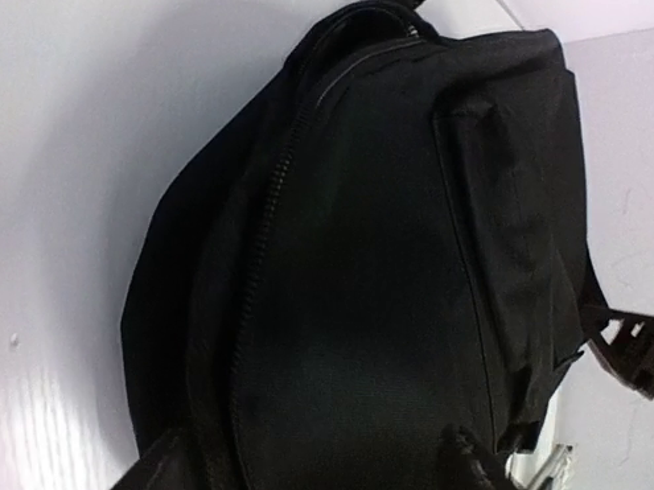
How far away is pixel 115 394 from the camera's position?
16.7 cm

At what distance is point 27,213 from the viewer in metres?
0.144

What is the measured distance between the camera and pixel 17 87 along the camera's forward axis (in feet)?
0.455

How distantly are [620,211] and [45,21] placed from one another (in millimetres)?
804

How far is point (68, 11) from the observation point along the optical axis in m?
0.150

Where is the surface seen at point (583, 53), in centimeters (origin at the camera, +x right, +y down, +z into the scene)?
(47.7, -34.7, 68.7)

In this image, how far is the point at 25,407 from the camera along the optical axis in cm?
13.9

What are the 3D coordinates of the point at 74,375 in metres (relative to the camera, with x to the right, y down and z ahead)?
(-0.100, 0.053, 0.155)

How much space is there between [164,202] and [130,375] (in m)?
0.074

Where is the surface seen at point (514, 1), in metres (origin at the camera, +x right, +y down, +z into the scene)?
(0.304, -0.386, 0.606)

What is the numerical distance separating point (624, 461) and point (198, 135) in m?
0.857

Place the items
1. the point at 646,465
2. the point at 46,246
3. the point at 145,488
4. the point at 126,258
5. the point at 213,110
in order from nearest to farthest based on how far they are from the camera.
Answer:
the point at 145,488
the point at 46,246
the point at 126,258
the point at 213,110
the point at 646,465

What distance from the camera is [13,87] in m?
0.137

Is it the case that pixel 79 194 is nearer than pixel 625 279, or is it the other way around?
pixel 79 194

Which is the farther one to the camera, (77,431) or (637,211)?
(637,211)

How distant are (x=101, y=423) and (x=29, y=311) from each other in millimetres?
55

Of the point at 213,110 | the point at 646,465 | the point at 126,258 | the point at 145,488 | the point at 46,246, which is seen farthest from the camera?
the point at 646,465

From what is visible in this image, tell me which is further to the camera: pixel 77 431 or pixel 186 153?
pixel 186 153

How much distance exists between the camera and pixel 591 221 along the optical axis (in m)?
0.695

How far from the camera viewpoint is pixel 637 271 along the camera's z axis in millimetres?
635

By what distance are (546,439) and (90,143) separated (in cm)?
73.3

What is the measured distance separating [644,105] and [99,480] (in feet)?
2.819

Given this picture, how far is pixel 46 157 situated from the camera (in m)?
0.149
